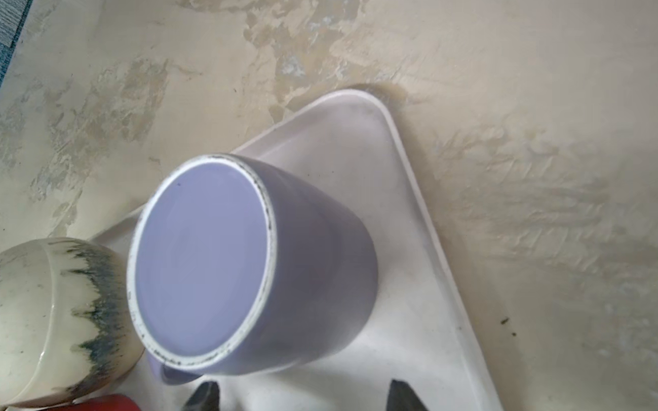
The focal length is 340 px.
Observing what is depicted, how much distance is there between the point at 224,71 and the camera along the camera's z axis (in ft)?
0.908

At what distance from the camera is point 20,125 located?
435 mm

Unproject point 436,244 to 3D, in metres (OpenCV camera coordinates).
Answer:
(0.049, 0.017, 0.161)

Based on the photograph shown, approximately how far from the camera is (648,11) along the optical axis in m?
0.163

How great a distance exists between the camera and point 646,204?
5.77 inches

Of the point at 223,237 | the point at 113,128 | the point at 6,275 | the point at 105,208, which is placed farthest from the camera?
the point at 113,128

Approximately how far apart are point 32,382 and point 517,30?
1.038ft

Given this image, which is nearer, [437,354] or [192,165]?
[192,165]

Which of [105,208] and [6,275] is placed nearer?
[6,275]

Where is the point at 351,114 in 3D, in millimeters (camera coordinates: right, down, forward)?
(13, -51, 208)

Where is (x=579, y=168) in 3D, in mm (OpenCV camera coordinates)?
(109, -15, 159)

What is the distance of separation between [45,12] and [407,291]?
0.649 m

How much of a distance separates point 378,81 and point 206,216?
0.137 meters

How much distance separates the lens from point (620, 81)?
0.161 metres

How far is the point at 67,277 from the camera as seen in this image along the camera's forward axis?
192 mm

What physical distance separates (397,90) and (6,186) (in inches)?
19.71

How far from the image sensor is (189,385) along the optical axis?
0.214 m

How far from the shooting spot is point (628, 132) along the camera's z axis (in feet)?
0.507

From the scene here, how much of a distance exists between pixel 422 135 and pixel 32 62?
57.9 cm

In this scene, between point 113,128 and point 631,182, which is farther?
point 113,128

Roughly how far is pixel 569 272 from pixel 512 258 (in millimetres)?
21

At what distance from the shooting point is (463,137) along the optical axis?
18.3cm

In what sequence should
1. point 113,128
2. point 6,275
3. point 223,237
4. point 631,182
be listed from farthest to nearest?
point 113,128, point 6,275, point 631,182, point 223,237
